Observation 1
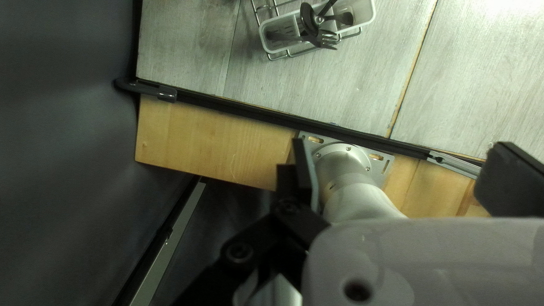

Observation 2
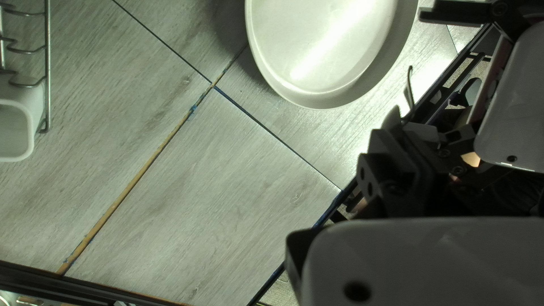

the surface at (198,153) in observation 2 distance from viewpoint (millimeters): 386
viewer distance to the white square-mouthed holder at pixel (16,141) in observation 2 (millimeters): 207
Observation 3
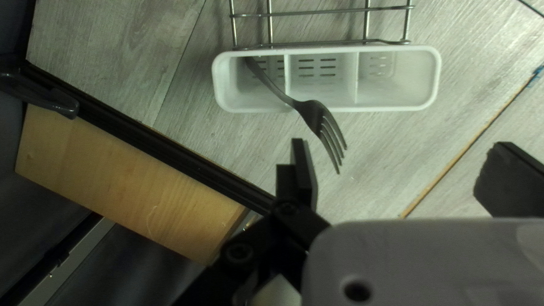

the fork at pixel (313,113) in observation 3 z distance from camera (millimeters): 203
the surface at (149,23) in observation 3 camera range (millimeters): 306
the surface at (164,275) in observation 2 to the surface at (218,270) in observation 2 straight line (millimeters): 86
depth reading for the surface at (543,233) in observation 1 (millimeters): 77
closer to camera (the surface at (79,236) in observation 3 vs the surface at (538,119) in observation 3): surface at (538,119) in observation 3
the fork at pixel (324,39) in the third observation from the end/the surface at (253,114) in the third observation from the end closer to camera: fork at pixel (324,39) in the third observation from the end
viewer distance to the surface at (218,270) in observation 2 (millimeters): 490
